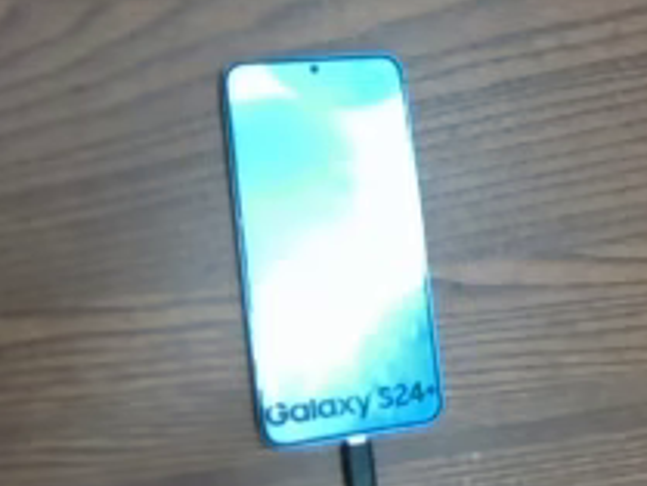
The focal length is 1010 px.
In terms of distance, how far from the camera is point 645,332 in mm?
446

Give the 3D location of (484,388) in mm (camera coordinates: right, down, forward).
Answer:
(70, 63, 434)

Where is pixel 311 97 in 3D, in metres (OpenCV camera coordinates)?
(-0.003, -0.060, 0.424)

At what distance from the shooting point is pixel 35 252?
0.416m

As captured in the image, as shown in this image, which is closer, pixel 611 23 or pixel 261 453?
pixel 261 453

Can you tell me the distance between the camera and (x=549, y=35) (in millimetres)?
451

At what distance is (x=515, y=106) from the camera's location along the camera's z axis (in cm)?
44.6

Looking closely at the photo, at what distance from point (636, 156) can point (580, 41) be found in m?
0.059

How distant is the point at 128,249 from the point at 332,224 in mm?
80

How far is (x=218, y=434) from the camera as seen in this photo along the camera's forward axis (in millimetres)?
419

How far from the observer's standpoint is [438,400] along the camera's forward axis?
0.421m

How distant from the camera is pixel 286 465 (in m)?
0.421

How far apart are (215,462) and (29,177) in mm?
132

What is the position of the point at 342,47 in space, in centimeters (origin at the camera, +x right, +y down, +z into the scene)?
(0.9, -8.4, 43.8)

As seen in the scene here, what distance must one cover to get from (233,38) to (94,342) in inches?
5.28

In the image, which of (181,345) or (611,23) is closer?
(181,345)

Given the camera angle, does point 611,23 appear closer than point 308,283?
No

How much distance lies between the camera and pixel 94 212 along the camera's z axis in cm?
42.0

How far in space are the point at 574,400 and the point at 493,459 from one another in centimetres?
4.5

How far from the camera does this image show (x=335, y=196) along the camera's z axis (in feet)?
1.386

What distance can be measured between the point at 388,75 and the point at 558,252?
0.357 feet
